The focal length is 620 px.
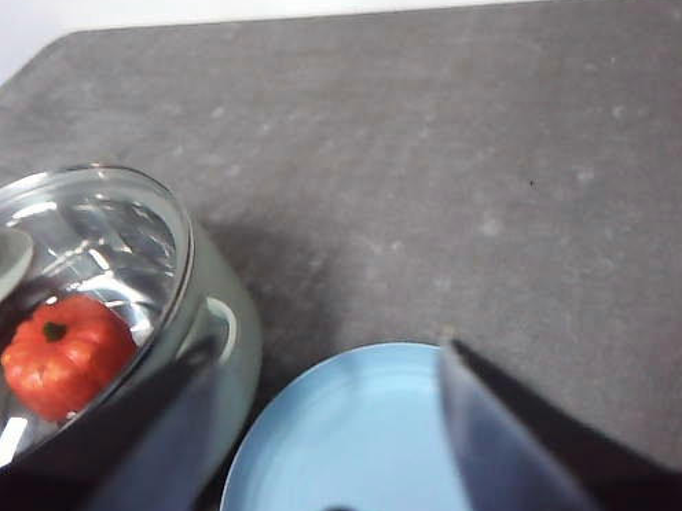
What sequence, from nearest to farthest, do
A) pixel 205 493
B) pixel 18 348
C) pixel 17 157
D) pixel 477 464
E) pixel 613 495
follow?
pixel 613 495 < pixel 477 464 < pixel 18 348 < pixel 205 493 < pixel 17 157

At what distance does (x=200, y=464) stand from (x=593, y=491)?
7.1 centimetres

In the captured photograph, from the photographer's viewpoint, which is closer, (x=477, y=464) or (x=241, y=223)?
(x=477, y=464)

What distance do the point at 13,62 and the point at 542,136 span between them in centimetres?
96.0

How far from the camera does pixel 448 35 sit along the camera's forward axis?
69.1 centimetres

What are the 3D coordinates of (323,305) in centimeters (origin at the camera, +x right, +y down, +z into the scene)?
(-1.4, 4.0, 48.9)

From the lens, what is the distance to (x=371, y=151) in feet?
1.952

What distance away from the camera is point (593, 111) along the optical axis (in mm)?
547

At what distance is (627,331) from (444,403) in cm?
32.7

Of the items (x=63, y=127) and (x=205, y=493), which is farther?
(x=63, y=127)

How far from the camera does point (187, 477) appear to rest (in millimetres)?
111

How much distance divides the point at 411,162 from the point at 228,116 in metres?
0.248

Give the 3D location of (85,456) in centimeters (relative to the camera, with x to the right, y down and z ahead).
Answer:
(-3.3, 2.6, 8.1)

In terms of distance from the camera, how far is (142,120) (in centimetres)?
74.7

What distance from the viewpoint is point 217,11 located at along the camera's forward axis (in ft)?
2.838

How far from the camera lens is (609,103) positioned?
54.8 centimetres

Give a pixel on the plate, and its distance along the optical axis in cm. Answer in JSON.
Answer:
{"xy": [348, 452], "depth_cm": 40.5}

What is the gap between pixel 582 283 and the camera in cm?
44.0
